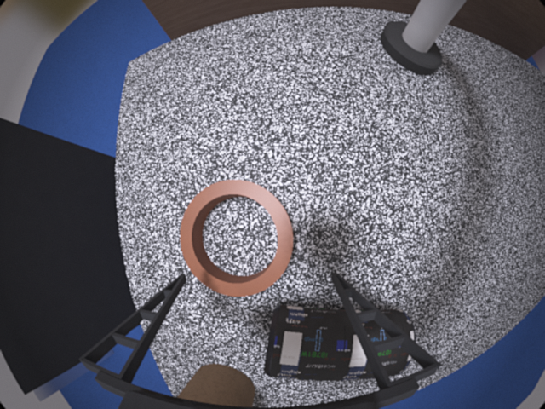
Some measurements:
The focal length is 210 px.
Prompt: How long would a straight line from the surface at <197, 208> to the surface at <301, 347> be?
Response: 139 millimeters

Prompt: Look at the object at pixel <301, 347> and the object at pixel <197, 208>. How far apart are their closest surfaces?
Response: 18 millimeters

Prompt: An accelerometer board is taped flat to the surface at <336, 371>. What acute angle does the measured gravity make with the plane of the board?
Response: 82 degrees

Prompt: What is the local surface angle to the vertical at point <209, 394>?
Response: 1 degree

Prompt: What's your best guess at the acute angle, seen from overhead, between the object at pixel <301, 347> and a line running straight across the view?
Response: 6 degrees

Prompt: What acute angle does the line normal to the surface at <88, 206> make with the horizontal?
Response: 0 degrees

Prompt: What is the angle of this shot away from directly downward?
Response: 6 degrees

